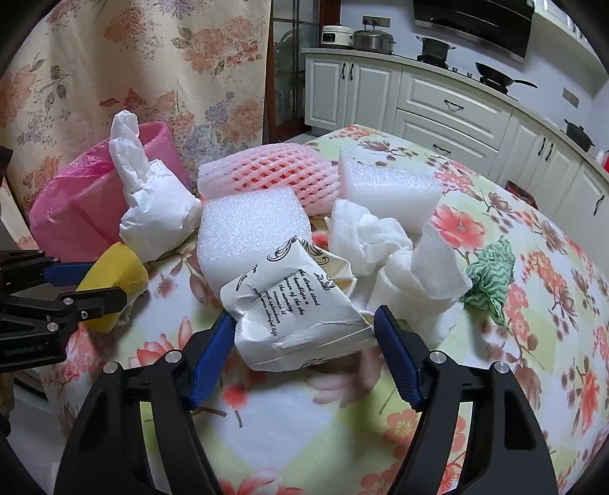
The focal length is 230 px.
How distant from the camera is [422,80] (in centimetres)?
103.3

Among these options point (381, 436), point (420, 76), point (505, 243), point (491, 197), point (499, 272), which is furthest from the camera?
point (420, 76)

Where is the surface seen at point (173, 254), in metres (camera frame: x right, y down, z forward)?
(-0.121, 0.002, 0.190)

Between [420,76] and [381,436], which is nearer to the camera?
[381,436]

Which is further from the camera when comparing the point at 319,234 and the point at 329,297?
the point at 319,234

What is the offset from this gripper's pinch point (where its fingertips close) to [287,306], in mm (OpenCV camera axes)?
(-9, -12, -27)

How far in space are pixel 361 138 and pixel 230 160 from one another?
10.48 inches

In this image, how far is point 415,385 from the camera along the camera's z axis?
0.208 feet

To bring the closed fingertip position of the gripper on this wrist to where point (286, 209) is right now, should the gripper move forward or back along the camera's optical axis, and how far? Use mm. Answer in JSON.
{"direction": "forward", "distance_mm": 20}

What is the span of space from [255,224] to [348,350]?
0.292 ft

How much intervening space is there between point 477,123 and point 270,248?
1569 mm

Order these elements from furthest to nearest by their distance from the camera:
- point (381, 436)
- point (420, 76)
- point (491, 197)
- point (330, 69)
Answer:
point (330, 69)
point (420, 76)
point (491, 197)
point (381, 436)

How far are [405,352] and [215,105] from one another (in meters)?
0.560

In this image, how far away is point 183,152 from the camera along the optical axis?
0.394 metres

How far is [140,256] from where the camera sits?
6.39 inches

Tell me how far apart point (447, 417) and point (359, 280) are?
123mm

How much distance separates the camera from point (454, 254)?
0.297ft

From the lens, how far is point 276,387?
12.2 centimetres

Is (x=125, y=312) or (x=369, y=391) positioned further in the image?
(x=125, y=312)

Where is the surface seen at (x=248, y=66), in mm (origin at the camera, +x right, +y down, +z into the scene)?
(-138, -445, 421)

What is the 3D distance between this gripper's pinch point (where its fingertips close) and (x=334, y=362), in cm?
3.6

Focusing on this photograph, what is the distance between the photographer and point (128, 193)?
6.16 inches

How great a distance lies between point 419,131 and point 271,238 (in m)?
1.593

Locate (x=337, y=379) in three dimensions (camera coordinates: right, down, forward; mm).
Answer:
(19, 76, 125)

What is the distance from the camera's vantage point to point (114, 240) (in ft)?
0.612

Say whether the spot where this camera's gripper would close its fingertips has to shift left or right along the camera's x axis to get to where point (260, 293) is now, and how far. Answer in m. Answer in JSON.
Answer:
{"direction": "left", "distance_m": 0.022}

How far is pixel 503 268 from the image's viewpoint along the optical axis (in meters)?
0.133
